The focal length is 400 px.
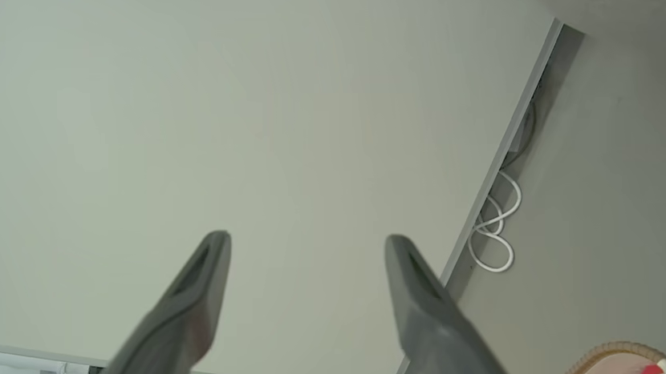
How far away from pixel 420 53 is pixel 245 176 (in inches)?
14.43

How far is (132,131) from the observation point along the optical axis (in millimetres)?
663

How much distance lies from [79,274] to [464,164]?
31.37 inches

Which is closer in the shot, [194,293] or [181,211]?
[194,293]

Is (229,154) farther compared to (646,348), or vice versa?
(229,154)

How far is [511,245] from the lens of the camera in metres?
0.784

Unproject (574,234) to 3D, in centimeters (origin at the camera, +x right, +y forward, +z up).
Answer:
(38.9, 64.2, -7.7)

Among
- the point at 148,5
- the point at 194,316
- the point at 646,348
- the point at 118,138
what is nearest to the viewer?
the point at 194,316

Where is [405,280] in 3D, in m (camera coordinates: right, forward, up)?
(0.016, 0.086, -0.021)

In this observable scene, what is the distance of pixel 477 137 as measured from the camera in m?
0.746

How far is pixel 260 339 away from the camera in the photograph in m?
0.873

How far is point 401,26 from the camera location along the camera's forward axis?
65.7 cm

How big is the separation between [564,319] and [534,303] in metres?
0.074

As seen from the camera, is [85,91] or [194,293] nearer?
[194,293]

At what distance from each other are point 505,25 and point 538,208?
0.324 metres

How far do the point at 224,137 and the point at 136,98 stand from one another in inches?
6.03

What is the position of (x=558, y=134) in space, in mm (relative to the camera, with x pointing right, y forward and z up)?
(404, 734, 94)

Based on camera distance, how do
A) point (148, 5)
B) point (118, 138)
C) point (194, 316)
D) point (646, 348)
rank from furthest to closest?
point (118, 138) → point (148, 5) → point (646, 348) → point (194, 316)

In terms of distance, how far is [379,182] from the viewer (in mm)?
756

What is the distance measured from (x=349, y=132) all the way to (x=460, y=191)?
0.255 m

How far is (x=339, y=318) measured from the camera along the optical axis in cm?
87.4

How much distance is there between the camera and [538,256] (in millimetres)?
707

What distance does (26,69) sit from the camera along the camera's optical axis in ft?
1.976
